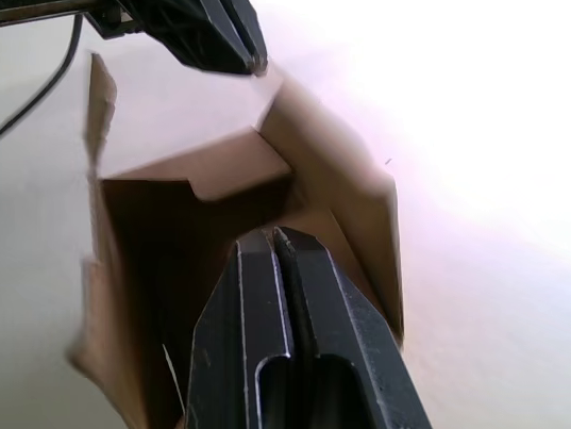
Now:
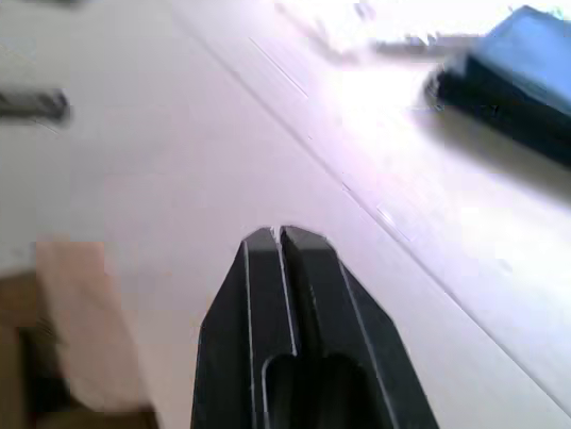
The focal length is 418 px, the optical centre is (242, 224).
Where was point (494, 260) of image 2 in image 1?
out of view
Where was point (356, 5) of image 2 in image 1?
out of view
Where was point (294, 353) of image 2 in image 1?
on the gripper
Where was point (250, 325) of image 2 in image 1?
on the gripper
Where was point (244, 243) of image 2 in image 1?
on the gripper
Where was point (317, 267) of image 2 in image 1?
on the gripper
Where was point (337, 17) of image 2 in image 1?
out of view
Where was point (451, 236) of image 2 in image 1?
out of view
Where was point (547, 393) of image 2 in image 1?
out of view
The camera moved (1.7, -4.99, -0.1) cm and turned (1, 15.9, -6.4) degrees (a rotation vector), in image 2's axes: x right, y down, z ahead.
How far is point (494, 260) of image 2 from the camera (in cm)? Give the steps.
Same point in image 1: out of view, so can't triangulate
Depth by eye ≈ 26.9 cm
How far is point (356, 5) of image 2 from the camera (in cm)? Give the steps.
Same point in image 1: out of view, so can't triangulate
Depth by eye ≈ 45.0 cm
